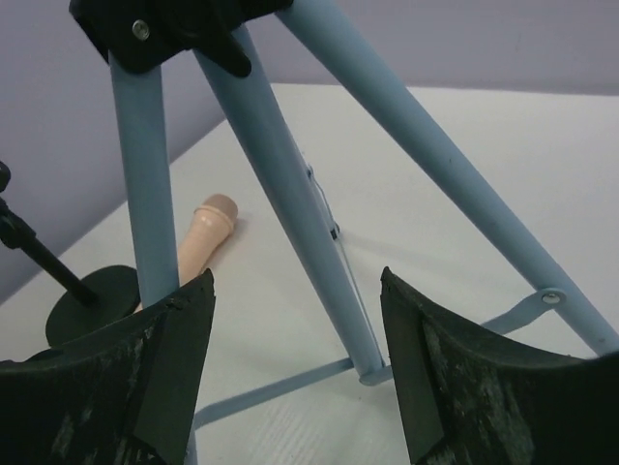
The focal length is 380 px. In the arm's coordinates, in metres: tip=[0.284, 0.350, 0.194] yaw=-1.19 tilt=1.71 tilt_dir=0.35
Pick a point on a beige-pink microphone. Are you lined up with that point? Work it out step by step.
Beige-pink microphone: pixel (205, 237)
Where the gripper would land if lowered straight down: (368, 446)
Error right in the image ≈ -0.153 m
Error up in the image ≈ 0.217 m
Image right, in the arm's axes = (cos(yaw), sin(yaw)) = (cos(-1.19), sin(-1.19)) = (0.372, -0.928)
Image up, in the arm's axes = (-sin(yaw), cos(yaw)) = (0.928, 0.372)
Move = error right * image right + error up * image up = -0.153 * (0.372, -0.928) + 0.217 * (0.928, 0.372) = (0.144, 0.223) m
New position = tip + move = (0.284, 0.350) + (0.144, 0.223) = (0.428, 0.573) m
Length of the move = sqrt(0.144^2 + 0.223^2) = 0.265 m
Lined up (within 0.02 m)? 0.265 >= 0.02, so no
